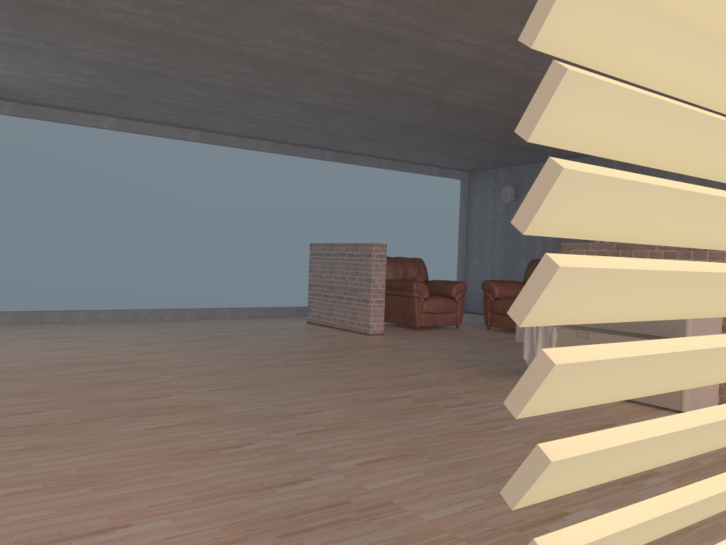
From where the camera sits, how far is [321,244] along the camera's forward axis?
8.06 metres

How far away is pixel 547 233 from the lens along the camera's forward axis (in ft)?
1.48

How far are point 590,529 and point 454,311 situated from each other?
785 centimetres

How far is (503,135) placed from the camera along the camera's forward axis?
7.85 m

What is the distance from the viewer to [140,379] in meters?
4.26

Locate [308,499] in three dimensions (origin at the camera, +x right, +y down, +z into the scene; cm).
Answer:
(-20, 81, 225)

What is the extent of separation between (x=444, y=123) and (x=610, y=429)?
23.3 ft

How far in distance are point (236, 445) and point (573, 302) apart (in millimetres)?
2626

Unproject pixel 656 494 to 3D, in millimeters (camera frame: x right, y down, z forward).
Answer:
(1130, 854, 2423)

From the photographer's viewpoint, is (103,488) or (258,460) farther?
(258,460)

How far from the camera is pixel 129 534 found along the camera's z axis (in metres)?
1.92

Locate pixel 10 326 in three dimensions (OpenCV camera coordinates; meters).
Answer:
(-3.87, 0.59, 6.89)

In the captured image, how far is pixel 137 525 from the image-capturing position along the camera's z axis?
1.98 meters

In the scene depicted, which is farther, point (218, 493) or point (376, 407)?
point (376, 407)

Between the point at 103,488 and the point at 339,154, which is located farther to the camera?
the point at 339,154

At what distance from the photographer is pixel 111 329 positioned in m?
6.90

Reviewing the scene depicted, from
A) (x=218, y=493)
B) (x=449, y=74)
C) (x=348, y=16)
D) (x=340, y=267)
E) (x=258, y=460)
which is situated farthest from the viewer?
(x=340, y=267)

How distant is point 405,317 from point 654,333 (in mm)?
4273

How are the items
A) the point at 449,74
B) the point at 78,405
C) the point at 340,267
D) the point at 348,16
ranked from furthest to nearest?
the point at 340,267
the point at 449,74
the point at 348,16
the point at 78,405

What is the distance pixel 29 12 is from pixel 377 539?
4.21 meters

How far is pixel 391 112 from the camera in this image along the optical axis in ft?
22.4

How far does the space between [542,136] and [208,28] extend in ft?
14.8

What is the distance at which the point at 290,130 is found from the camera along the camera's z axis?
8014mm
